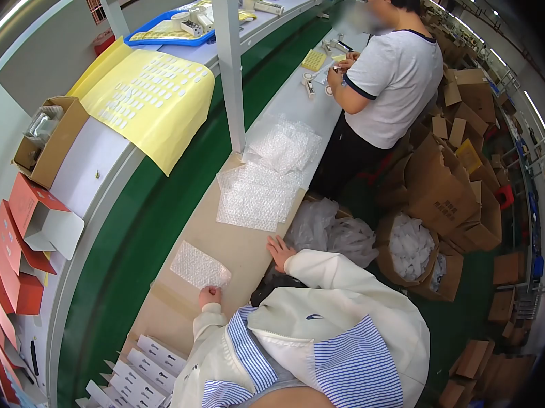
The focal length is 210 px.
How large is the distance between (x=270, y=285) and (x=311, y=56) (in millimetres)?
1344

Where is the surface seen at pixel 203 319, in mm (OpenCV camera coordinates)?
(-185, 319, 490)

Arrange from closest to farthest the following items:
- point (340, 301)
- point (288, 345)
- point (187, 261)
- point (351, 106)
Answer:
point (288, 345)
point (340, 301)
point (351, 106)
point (187, 261)

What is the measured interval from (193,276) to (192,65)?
650 millimetres

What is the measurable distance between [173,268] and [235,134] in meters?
0.532

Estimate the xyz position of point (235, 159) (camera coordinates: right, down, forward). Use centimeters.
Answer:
(-14.4, -17.7, 81.5)

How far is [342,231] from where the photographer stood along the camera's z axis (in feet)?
3.875

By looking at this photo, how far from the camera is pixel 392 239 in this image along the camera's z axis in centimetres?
132.4

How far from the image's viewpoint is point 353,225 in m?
1.173

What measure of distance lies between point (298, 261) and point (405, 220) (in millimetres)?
1222

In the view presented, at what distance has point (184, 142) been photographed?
1.320ft

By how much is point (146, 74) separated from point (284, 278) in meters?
0.601

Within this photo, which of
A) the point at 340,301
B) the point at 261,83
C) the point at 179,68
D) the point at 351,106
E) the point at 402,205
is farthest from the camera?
the point at 402,205

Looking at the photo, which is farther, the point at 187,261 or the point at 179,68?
the point at 187,261

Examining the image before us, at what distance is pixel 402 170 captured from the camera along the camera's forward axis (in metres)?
1.352

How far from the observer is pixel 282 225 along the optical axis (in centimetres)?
74.6

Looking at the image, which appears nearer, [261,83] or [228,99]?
[228,99]

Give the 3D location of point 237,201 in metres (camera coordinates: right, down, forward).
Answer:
(-0.126, -0.008, 0.750)

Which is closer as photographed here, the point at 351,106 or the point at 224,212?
the point at 351,106

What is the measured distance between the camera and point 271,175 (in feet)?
2.571

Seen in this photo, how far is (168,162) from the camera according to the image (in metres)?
0.379

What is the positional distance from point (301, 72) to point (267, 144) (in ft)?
2.071

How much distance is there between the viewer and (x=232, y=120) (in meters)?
0.643
